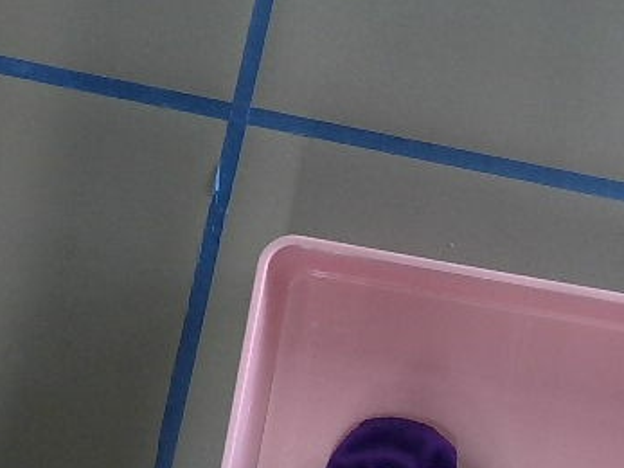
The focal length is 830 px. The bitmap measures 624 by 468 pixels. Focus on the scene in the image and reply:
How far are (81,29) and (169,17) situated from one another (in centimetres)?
4.8

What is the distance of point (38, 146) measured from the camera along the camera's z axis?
17.81 inches

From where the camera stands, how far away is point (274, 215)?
448 mm

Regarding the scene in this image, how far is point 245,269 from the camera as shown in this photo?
1.462ft

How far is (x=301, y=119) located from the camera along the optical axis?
0.452 metres

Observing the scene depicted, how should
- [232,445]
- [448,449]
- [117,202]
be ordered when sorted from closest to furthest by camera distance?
1. [232,445]
2. [448,449]
3. [117,202]

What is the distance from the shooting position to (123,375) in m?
0.441

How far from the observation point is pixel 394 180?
0.448m

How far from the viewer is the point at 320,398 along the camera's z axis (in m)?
0.436

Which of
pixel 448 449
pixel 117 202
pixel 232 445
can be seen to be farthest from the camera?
pixel 117 202

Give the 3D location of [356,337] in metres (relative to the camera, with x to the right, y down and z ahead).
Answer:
(0.024, 0.055, 0.438)

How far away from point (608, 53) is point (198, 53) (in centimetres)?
22.4

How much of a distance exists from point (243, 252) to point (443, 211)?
0.359 feet

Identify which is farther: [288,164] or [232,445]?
[288,164]

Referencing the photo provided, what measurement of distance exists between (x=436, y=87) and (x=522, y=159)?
6.1cm

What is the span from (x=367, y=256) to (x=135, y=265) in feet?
0.509

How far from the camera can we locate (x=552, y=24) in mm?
454

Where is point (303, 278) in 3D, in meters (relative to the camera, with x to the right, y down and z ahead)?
(-0.005, 0.023, 0.441)

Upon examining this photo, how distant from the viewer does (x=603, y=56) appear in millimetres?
452

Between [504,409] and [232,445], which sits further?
[504,409]

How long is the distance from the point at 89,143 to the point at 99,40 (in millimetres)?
57

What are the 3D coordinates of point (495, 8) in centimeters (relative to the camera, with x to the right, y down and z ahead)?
(10.1, -12.4, 45.5)

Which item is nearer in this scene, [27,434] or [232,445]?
[232,445]
